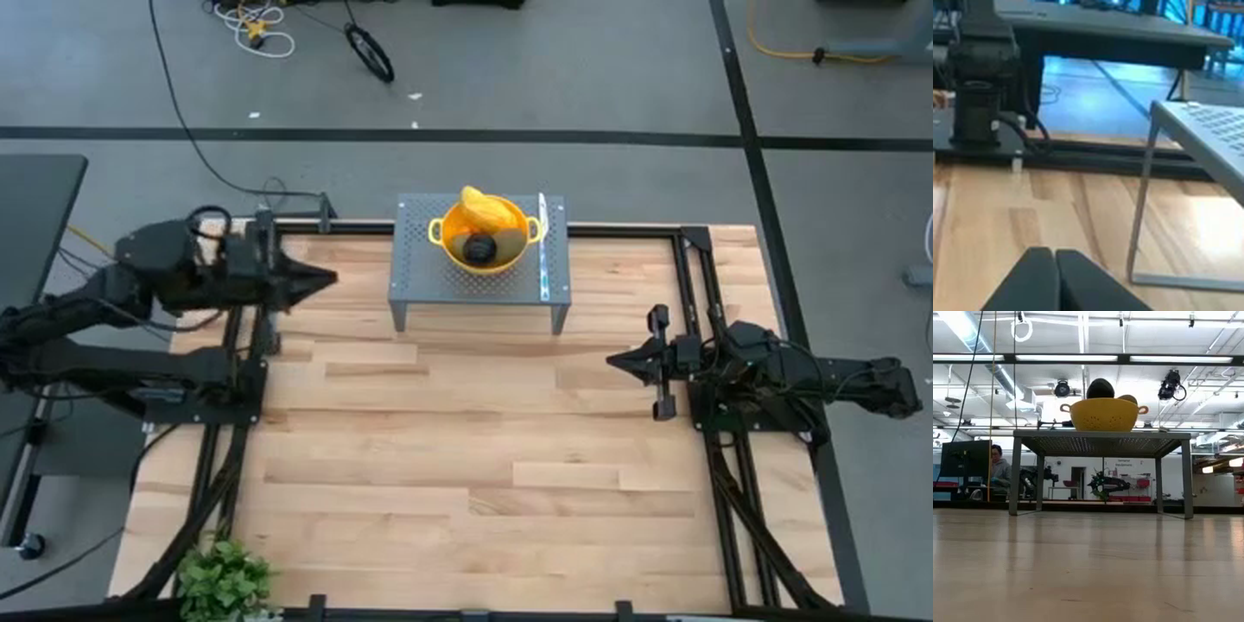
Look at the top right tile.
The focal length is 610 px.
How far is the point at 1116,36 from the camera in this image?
3.731 ft

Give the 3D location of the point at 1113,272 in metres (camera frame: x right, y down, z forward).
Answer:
(0.019, 0.101, 0.536)

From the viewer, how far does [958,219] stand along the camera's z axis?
589mm

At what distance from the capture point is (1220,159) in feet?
1.167

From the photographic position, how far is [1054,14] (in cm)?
122.9

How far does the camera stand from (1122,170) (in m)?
0.801

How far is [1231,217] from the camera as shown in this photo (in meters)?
0.703

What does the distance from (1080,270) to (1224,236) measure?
0.571 m

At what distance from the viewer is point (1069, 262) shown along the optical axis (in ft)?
0.324

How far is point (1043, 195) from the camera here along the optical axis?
685 mm

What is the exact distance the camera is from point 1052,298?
8.3 centimetres

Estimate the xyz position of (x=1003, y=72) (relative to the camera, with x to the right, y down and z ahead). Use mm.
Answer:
(-104, -99, 731)

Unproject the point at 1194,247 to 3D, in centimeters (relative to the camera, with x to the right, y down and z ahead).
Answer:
(9.9, 8.9, 60.9)
